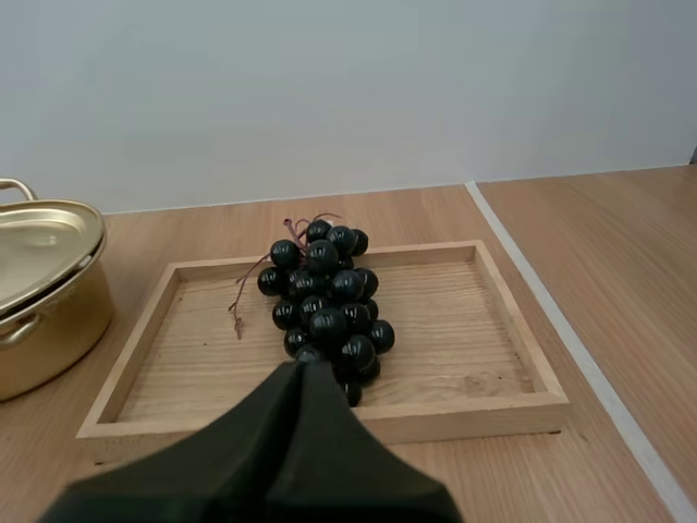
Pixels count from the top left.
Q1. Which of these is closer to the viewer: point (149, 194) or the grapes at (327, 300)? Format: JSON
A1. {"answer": "grapes at (327, 300)"}

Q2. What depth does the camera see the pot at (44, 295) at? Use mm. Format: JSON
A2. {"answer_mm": 250}

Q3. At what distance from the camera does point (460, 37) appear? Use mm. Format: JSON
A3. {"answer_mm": 394}

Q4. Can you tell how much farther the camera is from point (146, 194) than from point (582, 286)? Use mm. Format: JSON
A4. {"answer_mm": 143}

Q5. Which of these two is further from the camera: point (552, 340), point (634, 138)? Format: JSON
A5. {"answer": "point (634, 138)"}

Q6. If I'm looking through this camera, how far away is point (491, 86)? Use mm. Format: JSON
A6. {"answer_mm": 423}

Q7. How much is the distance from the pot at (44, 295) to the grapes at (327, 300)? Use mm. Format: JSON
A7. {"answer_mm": 170}

